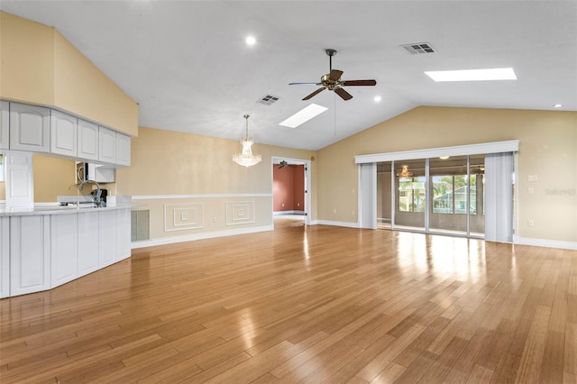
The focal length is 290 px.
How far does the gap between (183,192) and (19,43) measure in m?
4.19

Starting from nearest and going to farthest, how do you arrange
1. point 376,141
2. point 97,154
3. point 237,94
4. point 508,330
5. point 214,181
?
point 508,330
point 97,154
point 237,94
point 214,181
point 376,141

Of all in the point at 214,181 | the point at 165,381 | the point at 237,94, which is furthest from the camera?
the point at 214,181

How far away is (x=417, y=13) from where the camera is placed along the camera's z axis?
3.12m

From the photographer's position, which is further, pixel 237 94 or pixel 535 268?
pixel 237 94

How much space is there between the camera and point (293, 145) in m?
9.64

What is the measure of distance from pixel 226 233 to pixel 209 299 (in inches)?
188

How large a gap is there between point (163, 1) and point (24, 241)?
3.22m

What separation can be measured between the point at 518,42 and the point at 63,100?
559 cm

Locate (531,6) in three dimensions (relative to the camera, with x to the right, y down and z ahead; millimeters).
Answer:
(2267, -1729, 2680)

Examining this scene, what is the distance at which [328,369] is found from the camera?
6.43 feet

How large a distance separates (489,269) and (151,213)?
661 centimetres

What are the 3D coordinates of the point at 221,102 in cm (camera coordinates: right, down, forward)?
(-140, -187, 600)

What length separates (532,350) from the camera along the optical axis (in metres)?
2.20

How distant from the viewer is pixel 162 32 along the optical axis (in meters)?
3.78

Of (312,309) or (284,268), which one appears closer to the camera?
(312,309)

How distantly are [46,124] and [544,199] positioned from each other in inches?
357

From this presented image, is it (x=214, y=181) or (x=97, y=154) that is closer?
(x=97, y=154)

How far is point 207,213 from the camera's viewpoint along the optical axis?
7551mm

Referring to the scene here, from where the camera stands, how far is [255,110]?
263 inches

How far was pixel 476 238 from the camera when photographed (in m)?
7.32

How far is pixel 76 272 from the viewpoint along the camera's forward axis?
13.0 feet

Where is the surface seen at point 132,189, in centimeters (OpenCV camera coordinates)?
(-342, -5, 627)
